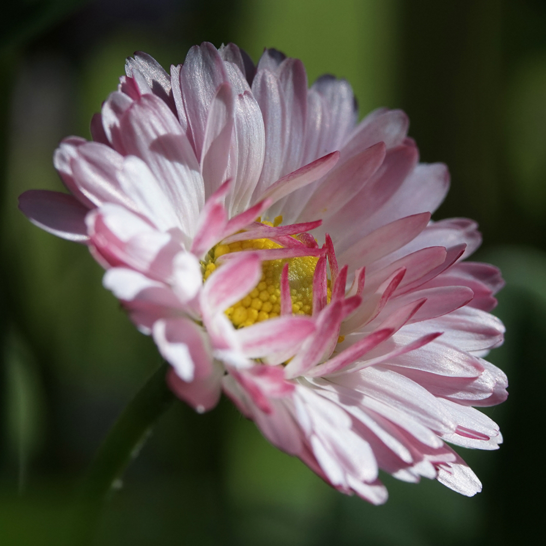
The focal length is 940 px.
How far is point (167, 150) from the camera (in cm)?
7.2
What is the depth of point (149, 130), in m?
0.07
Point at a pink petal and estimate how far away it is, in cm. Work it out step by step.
Position in the image: (165, 156)
Edges: (137, 102), (194, 228)
Apparent size = sqrt((194 - 137)**2 + (228 - 102)**2) = 138 px
Actual size ~ 1.1 cm
Depth = focal length * actual size / apparent size = 940 * 1.1 / 138 = 7.5 cm
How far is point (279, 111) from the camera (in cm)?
8.1
